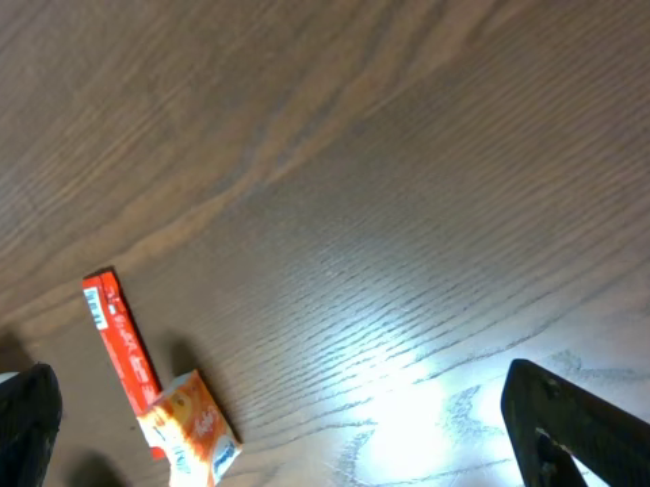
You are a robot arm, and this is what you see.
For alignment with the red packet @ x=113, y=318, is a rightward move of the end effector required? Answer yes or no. No.
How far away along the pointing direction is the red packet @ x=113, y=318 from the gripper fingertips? 21.0 centimetres.
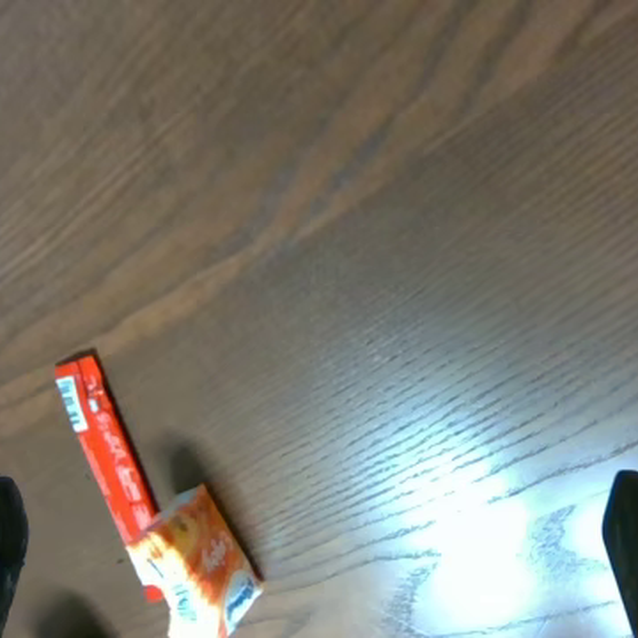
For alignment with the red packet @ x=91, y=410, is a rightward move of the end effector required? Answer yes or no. No.
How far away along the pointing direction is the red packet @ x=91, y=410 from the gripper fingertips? 21.1 centimetres.
